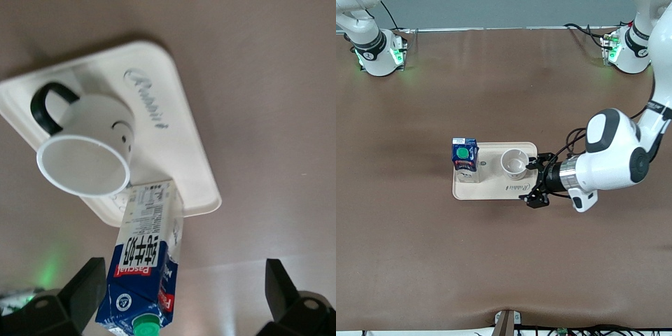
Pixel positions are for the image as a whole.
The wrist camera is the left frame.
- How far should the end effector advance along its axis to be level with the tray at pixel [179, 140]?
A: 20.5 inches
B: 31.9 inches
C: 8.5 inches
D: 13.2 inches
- C: 8.5 inches
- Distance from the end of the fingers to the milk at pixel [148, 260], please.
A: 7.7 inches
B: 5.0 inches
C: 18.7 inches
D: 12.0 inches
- A: 7.7 inches
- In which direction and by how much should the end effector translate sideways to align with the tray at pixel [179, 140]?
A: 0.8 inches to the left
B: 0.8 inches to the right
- A: 0.8 inches to the left
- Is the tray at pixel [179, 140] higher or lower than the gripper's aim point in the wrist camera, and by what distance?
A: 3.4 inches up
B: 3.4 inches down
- A: 3.4 inches up
